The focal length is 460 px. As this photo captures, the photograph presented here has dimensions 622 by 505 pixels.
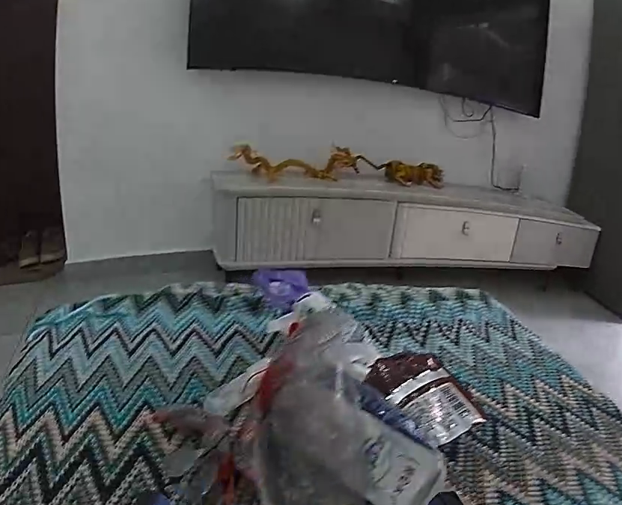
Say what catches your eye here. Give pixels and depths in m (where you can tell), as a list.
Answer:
- brown snack wrapper (426, 396): 0.320 m
- clear plastic bag (314, 442)
- purple scrap (279, 285): 0.429 m
- teal zigzag cloth (569, 503): 0.274 m

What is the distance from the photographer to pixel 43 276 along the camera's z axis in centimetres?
177.7

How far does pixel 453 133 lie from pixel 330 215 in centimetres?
79.2

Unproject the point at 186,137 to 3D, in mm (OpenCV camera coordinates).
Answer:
(-456, -454, 1669)

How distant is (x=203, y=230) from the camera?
1.820 m

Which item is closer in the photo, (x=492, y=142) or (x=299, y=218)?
(x=299, y=218)

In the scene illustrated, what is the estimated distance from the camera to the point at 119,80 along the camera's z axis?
1532mm

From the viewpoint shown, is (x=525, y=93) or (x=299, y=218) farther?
(x=525, y=93)

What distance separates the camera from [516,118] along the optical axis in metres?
2.039

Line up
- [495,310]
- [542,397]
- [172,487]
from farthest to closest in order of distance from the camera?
[495,310], [542,397], [172,487]

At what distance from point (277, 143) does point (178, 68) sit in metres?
0.482

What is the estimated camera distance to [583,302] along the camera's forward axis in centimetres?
201.7

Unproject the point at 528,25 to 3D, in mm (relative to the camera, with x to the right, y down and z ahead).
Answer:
(986, -1139, 1814)

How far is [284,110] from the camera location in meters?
1.732

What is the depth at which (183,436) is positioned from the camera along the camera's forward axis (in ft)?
1.038

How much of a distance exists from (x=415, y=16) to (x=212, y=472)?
1883 mm

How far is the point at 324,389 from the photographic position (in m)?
0.295

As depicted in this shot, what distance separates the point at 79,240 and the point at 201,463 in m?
1.668
